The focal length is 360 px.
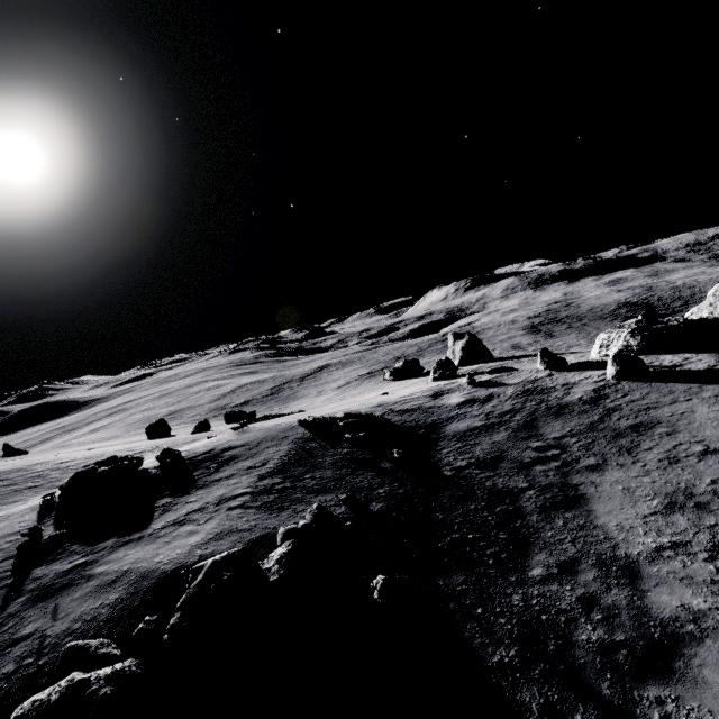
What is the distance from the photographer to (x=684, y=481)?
959 cm

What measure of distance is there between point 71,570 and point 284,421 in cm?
1078

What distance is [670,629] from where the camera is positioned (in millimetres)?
6168

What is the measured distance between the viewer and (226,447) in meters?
16.6

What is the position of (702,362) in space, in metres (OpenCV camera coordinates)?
(17.12, 0.14, 17.94)

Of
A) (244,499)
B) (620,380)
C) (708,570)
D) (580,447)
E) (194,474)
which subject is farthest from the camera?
(620,380)

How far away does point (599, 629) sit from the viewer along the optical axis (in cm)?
634

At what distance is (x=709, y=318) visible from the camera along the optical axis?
24609 mm

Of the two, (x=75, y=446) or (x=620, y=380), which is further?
(x=75, y=446)

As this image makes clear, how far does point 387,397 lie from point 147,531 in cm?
1656

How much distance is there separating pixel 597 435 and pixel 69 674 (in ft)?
50.2

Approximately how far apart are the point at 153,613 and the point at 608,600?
910 centimetres

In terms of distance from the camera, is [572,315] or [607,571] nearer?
[607,571]

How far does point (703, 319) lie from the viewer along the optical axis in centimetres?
2453

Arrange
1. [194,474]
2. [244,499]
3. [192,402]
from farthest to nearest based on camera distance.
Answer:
[192,402]
[194,474]
[244,499]

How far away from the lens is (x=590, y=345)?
44125 mm

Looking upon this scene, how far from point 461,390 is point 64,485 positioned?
1996 cm

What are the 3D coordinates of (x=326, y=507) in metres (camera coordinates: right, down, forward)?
(-0.89, 3.96, 9.64)

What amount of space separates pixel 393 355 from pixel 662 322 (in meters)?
50.7

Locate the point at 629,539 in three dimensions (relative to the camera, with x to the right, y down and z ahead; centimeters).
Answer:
(613, 409, 816)

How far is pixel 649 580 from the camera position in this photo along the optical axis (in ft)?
23.3

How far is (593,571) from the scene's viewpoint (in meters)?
7.51

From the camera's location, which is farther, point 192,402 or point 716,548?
point 192,402
